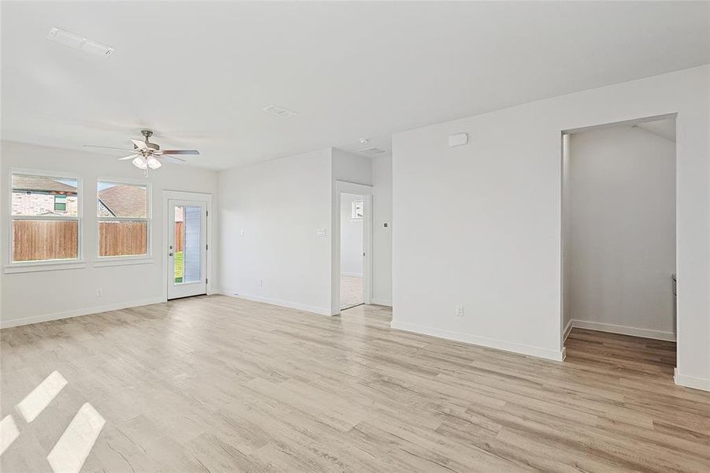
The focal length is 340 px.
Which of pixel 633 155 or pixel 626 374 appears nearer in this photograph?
pixel 626 374

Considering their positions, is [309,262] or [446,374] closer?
[446,374]

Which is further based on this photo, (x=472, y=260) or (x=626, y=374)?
(x=472, y=260)

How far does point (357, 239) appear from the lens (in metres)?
10.9

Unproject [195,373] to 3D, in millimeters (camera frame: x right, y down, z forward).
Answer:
(-1576, 1354, 3402)

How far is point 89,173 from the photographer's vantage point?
5965 millimetres

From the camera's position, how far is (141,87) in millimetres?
3318

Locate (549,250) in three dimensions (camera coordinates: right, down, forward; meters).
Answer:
(2.10, 0.15, 3.71)

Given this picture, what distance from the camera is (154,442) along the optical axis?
2277mm

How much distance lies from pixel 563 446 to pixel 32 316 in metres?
7.10

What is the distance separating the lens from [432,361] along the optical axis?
3.67 metres

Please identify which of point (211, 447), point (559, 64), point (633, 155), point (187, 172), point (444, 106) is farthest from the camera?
point (187, 172)

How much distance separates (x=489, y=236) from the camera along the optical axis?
4.11 metres

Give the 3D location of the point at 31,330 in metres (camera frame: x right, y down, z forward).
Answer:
(-4.66, 1.36, 4.96)

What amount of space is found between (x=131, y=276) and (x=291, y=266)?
9.98 ft

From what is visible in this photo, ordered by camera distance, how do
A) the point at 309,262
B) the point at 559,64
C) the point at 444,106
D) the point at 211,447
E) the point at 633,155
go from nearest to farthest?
the point at 211,447
the point at 559,64
the point at 444,106
the point at 633,155
the point at 309,262

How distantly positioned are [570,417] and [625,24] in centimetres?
285

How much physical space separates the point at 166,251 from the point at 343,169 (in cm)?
405

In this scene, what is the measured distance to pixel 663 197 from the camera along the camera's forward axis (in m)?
4.46

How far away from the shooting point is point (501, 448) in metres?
2.21

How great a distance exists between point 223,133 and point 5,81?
221cm

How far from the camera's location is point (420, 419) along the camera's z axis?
8.33ft

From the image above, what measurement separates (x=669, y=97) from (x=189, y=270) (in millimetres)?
8023
